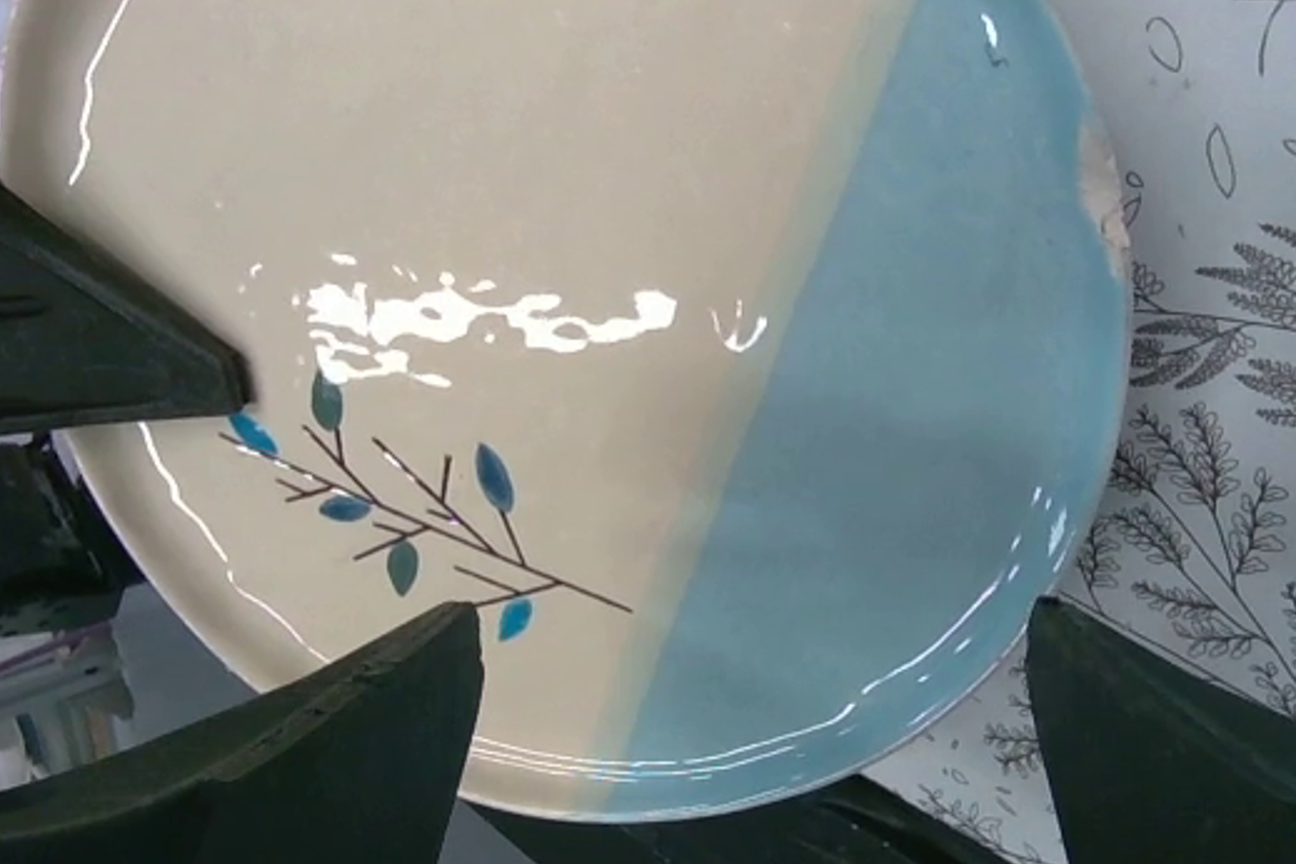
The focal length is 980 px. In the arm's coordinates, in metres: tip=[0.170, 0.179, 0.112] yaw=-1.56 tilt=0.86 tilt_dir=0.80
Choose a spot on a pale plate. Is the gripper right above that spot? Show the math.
Pale plate: at (657, 265)
Spot straight below the gripper: (913, 540)
Gap right in the picture ≈ -0.038 m
Gap up in the picture ≈ 0.050 m
Picture right, in the arm's axes = (cos(yaw), sin(yaw)) = (cos(-1.56), sin(-1.56)) = (0.011, -1.000)
Picture up, in the arm's axes = (-sin(yaw), cos(yaw)) = (1.000, 0.011)
Move = gap right × picture right + gap up × picture up = -0.038 × (0.011, -1.000) + 0.050 × (1.000, 0.011) = (0.050, 0.039) m
New position = tip + move = (0.170, 0.179) + (0.050, 0.039) = (0.220, 0.218) m
Distance to move = √(0.050² + 0.039²) = 0.063 m
Lined up (within 0.02 m)? 0.063 ≥ 0.02, so no
